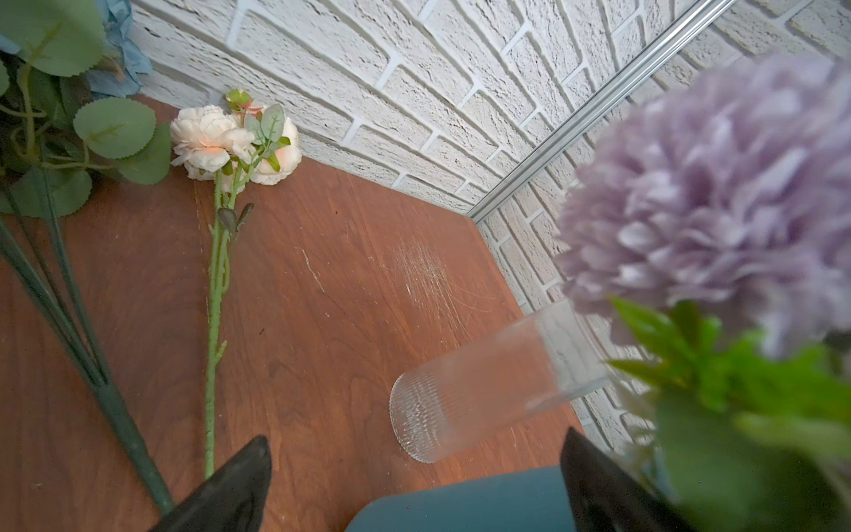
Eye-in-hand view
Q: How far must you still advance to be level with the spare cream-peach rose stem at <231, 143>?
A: 236 mm or so.
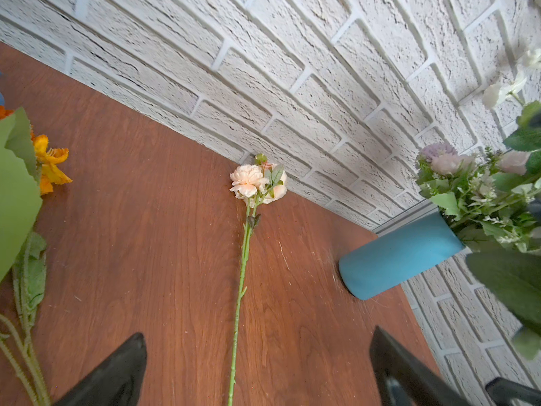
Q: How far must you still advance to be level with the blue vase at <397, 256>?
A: 283 mm or so.
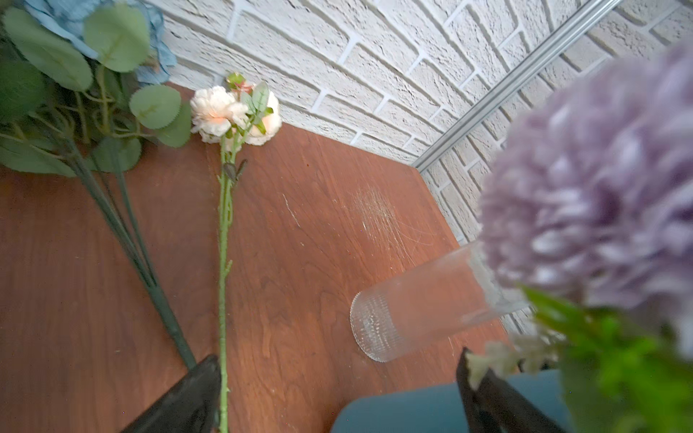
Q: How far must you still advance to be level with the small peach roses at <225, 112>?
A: 258 mm or so.
